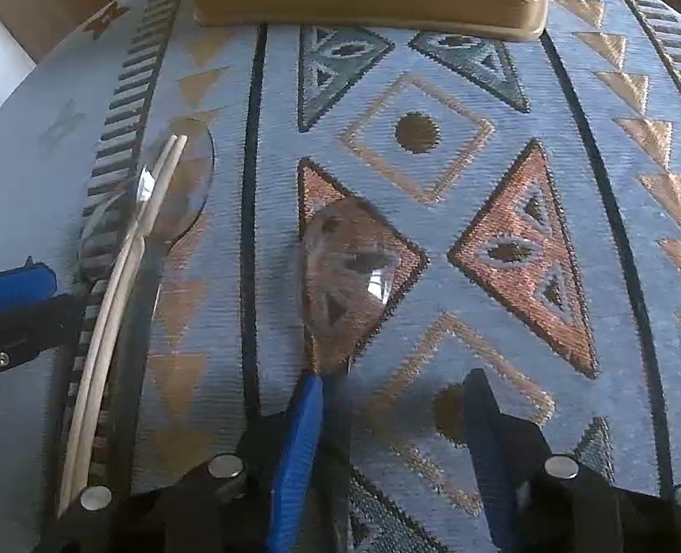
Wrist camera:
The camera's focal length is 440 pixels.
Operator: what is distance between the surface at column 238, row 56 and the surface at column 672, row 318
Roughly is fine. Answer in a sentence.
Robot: The actual distance between the surface at column 238, row 56 and the surface at column 672, row 318 is close to 0.22 m.
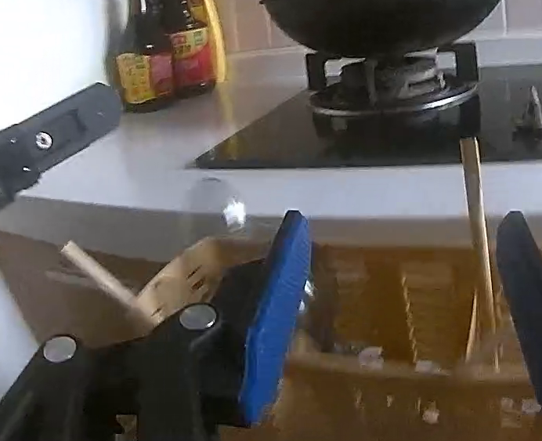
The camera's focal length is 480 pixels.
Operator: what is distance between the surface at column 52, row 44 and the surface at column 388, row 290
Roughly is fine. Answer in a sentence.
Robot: The actual distance between the surface at column 52, row 44 and the surface at column 388, row 290 is close to 0.67 m.
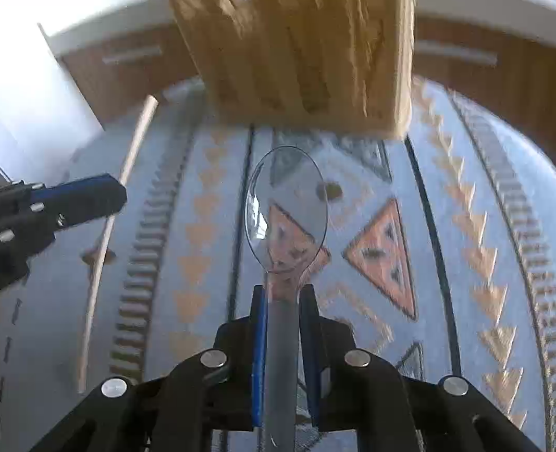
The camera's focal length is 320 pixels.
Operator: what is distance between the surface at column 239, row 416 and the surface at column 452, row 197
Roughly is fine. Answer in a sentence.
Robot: The actual distance between the surface at column 239, row 416 and the surface at column 452, row 197 is close to 0.20 m.
